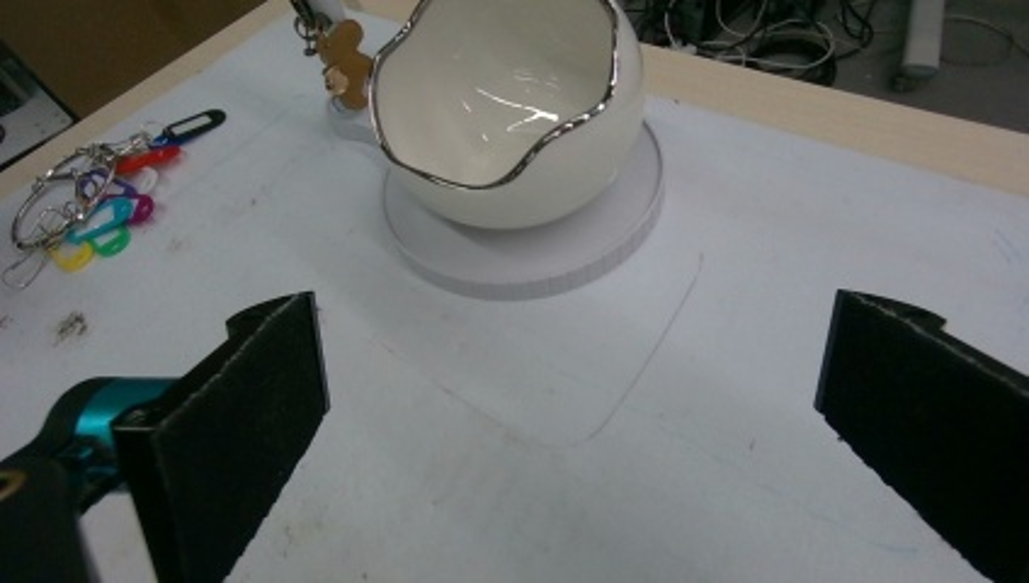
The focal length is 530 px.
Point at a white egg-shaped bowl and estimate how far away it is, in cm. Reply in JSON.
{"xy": [508, 76], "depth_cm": 29.8}
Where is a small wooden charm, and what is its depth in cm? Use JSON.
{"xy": [348, 64], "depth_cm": 33.7}
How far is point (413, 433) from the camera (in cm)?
24.3
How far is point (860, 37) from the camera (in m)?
1.35
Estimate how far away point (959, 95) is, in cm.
120.2
